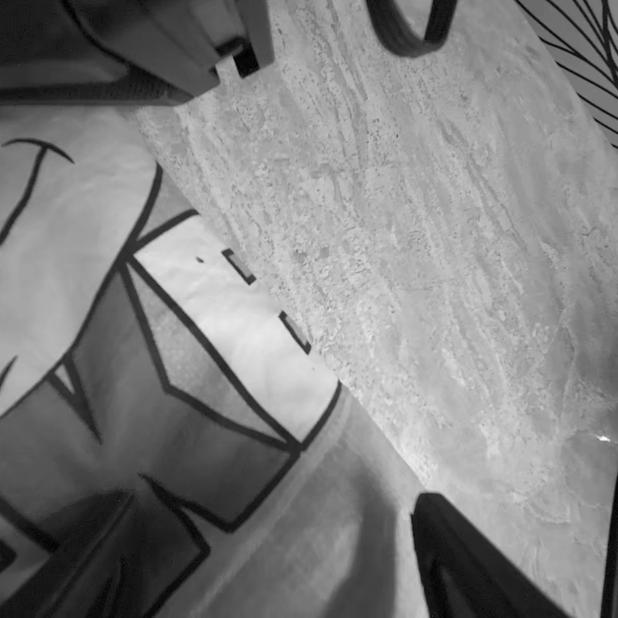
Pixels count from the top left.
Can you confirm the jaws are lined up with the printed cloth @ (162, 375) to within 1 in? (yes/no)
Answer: no
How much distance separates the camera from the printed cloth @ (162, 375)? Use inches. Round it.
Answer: about 4 in
